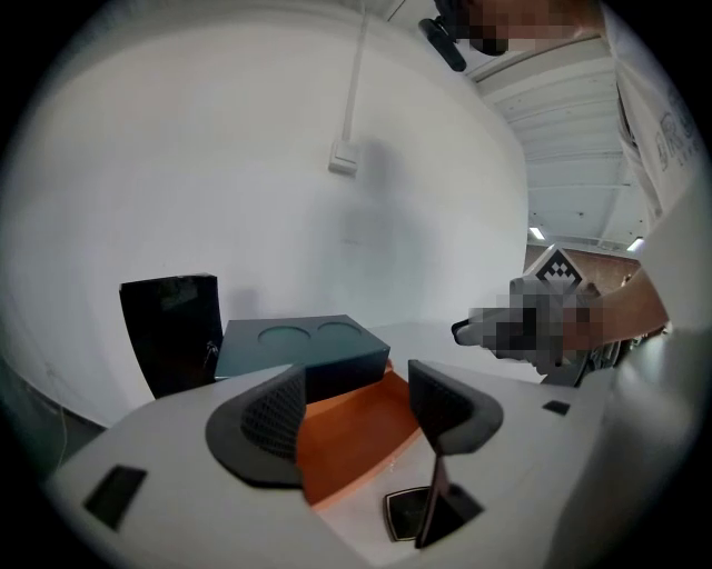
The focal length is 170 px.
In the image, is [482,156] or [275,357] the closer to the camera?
[275,357]

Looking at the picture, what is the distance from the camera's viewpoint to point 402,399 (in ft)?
0.925

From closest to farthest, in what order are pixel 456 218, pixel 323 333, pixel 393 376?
1. pixel 323 333
2. pixel 393 376
3. pixel 456 218

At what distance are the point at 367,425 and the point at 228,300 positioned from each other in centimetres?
46.8

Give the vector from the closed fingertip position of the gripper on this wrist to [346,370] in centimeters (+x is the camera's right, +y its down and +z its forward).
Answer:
(-2.4, 6.9, 10.5)

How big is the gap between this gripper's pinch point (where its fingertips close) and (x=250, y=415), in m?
0.078

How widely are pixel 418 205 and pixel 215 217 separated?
0.693m

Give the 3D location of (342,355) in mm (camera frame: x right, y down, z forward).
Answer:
(-22, 100, 218)

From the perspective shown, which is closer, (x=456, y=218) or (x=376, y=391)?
(x=376, y=391)

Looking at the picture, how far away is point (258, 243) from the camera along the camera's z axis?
16.61 inches

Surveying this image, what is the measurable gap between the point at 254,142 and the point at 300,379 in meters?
0.590

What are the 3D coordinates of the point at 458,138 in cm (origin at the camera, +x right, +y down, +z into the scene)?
(53.8, -77.2, 65.1)

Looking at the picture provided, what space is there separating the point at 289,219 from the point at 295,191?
84 millimetres

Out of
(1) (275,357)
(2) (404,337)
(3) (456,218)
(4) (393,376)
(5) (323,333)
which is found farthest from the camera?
(3) (456,218)

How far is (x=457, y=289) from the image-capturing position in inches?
32.28

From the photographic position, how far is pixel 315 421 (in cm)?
22.5

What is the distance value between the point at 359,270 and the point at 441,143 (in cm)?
72.5

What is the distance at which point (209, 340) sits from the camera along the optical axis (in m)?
0.208

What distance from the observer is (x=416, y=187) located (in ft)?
1.952

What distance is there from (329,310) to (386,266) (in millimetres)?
257

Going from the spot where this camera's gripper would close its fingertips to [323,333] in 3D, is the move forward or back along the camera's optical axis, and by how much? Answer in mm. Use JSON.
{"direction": "forward", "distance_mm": 161}

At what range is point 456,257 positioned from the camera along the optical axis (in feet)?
2.514

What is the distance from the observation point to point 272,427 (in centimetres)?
6.8

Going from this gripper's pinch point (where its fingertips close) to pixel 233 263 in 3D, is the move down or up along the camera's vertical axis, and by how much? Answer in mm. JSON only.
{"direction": "up", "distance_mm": 104}

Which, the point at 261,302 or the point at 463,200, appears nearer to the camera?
the point at 261,302

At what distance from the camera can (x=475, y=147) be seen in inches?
28.17

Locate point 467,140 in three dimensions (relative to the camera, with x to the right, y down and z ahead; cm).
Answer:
(62.2, -80.8, 68.0)
